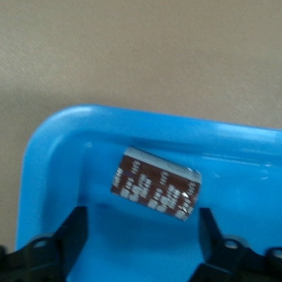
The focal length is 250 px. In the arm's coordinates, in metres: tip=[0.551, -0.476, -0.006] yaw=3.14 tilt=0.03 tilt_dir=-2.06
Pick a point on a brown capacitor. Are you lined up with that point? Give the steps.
Brown capacitor: pixel (156, 184)
Where the gripper would land: (142, 225)
Gap right in the image: about 0.010 m
Gap up in the image: about 0.037 m
Image right, in the arm's axes = (cos(yaw), sin(yaw)) = (cos(3.14), sin(3.14)) = (-1.000, 0.002)
Image up, in the arm's axes = (-sin(yaw), cos(yaw)) = (-0.002, -1.000)
Move = gap right * image right + gap up * image up = 0.010 * (-1.000, 0.002) + 0.037 * (-0.002, -1.000) = (-0.010, -0.037) m
Goal = tip + move = (0.551, -0.476) + (-0.010, -0.037) = (0.541, -0.513) m
Distance to move = sqrt((-0.010)^2 + (-0.037)^2) = 0.038 m
Lined up (within 0.02 m)? 0.038 >= 0.02, so no
